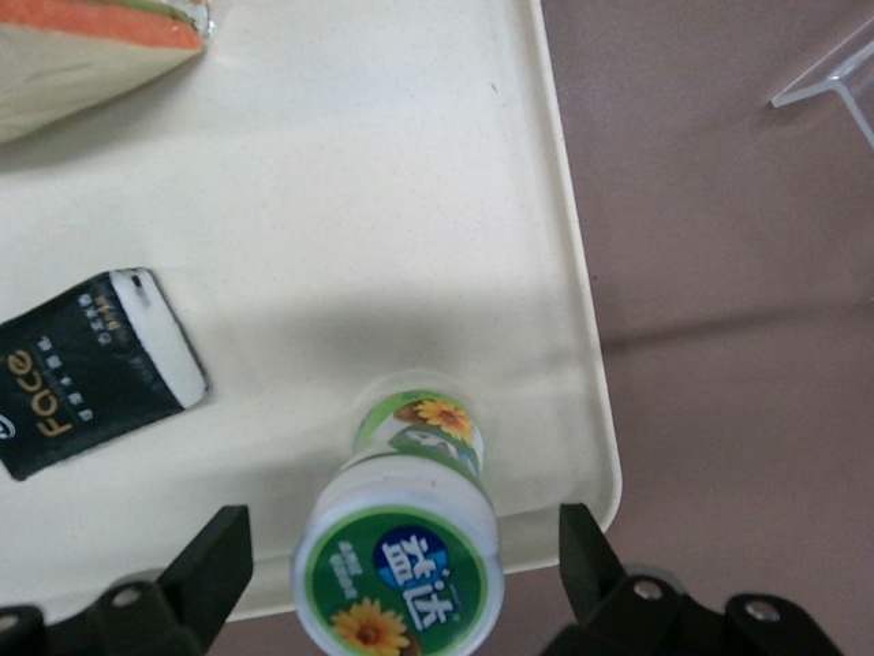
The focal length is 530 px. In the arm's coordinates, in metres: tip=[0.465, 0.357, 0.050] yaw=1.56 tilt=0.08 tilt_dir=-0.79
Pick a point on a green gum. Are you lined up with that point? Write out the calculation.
Green gum: at (406, 536)
Spot straight below the gripper: (410, 509)
Offset right in the picture ≈ 0.003 m
Offset up in the picture ≈ 0.009 m, after correcting for the viewing angle (in raw pixels, the point is below the landing spot)
Picture right, in the arm's axes = (cos(yaw), sin(yaw)) = (cos(1.56), sin(1.56)) = (0.011, 1.000)
Picture up, in the arm's axes = (-sin(yaw), cos(yaw)) = (-1.000, 0.011)
Move = offset right × picture right + offset up × picture up = 0.003 × (0.011, 1.000) + 0.009 × (-1.000, 0.011) = (-0.009, 0.003) m
New position = tip + move = (0.465, 0.357) + (-0.009, 0.003) = (0.456, 0.360) m
Length of the move = √((-0.009)² + 0.003²) = 0.009 m
Lined up (within 0.02 m)? 0.009 < 0.02, so yes
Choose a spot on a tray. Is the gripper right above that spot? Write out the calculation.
Tray: at (354, 179)
Spot straight below the gripper: (410, 509)
Offset right in the picture ≈ -0.023 m
Offset up in the picture ≈ 0.100 m
Picture right, in the arm's axes = (cos(yaw), sin(yaw)) = (cos(1.56), sin(1.56)) = (0.011, 1.000)
Picture up, in the arm's axes = (-sin(yaw), cos(yaw)) = (-1.000, 0.011)
Move = offset right × picture right + offset up × picture up = -0.023 × (0.011, 1.000) + 0.100 × (-1.000, 0.011) = (-0.100, -0.022) m
New position = tip + move = (0.465, 0.357) + (-0.100, -0.022) = (0.365, 0.335) m
Length of the move = √((-0.100)² + (-0.022)²) = 0.102 m
Lined up (within 0.02 m)? 0.102 ≥ 0.02, so no
